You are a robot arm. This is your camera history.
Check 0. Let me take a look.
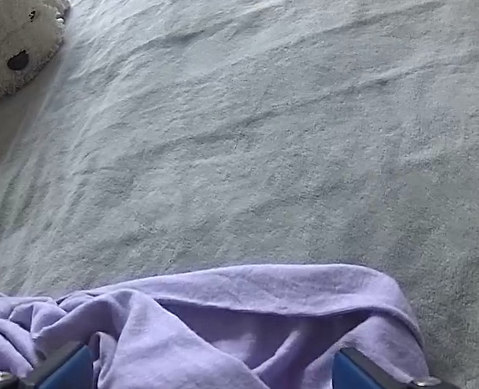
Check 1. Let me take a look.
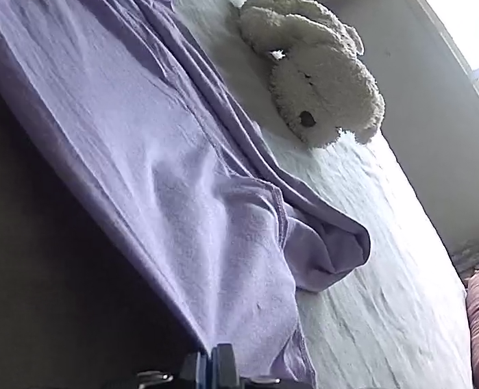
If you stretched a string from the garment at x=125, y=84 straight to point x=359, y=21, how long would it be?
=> Estimated: 2.61 m.
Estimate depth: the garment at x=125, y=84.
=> Maybe 0.25 m.
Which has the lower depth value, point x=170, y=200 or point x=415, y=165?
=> Point x=170, y=200 is in front.
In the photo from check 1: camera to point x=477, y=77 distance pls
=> Approximately 2.50 m.
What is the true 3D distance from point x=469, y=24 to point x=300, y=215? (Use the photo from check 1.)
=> Close to 2.66 m.
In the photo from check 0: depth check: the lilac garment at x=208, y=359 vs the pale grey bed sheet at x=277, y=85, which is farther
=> the pale grey bed sheet
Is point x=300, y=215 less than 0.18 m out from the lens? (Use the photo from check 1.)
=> no
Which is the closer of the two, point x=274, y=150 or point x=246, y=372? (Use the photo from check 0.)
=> Point x=246, y=372 is nearer the lens.
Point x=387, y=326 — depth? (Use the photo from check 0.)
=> Roughly 0.14 m from the viewpoint.
